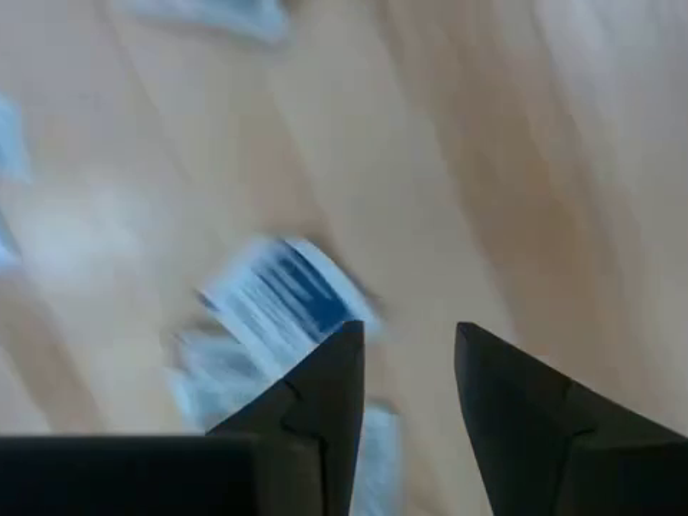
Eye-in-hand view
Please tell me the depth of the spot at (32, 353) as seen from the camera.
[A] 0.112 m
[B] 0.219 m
B
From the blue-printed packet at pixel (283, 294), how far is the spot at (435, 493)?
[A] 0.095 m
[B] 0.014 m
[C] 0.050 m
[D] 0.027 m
A
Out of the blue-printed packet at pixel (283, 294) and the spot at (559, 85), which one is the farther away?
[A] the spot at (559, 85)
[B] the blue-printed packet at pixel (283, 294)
B
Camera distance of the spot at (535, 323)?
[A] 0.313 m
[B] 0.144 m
B
